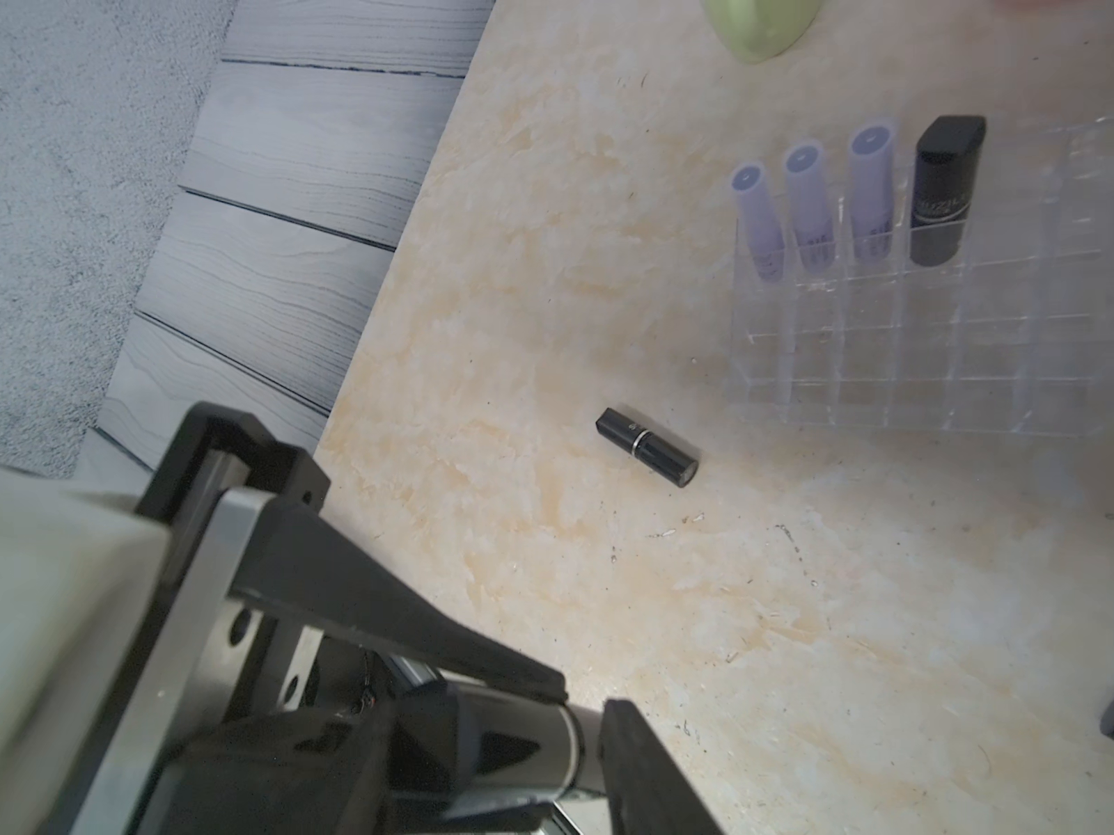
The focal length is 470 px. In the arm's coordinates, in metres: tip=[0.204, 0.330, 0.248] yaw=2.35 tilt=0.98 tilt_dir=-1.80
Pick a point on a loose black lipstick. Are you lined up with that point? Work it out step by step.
Loose black lipstick: at (645, 447)
Going straight down, the gripper lands at: (753, 649)
Gap right in the picture ≈ -0.045 m
Gap up in the picture ≈ 0.116 m
Picture right, in the arm's axes = (cos(yaw), sin(yaw)) = (cos(2.35), sin(2.35)) = (-0.703, 0.711)
Picture up, in the arm's axes = (-sin(yaw), cos(yaw)) = (-0.711, -0.703)
Move = gap right * picture right + gap up * picture up = -0.045 * (-0.703, 0.711) + 0.116 * (-0.711, -0.703) = (-0.051, -0.114) m
Goal = tip + move = (0.204, 0.330) + (-0.051, -0.114) = (0.153, 0.216) m
Distance to move = sqrt((-0.051)^2 + (-0.114)^2) = 0.125 m
Lined up (within 0.02 m)? 0.125 >= 0.02, so no
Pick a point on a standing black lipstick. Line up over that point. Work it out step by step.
Standing black lipstick: at (946, 187)
Going straight down, the gripper lands at: (753, 649)
Gap right in the picture ≈ 0.115 m
Gap up in the picture ≈ 0.180 m
Picture right, in the arm's axes = (cos(yaw), sin(yaw)) = (cos(2.35), sin(2.35)) = (-0.703, 0.711)
Picture up, in the arm's axes = (-sin(yaw), cos(yaw)) = (-0.711, -0.703)
Move = gap right * picture right + gap up * picture up = 0.115 * (-0.703, 0.711) + 0.180 * (-0.711, -0.703) = (-0.209, -0.045) m
Goal = tip + move = (0.204, 0.330) + (-0.209, -0.045) = (-0.005, 0.285) m
Distance to move = sqrt((-0.209)^2 + (-0.045)^2) = 0.214 m
Lined up before the move (within 0.02 m)? 0.214 >= 0.02, so no
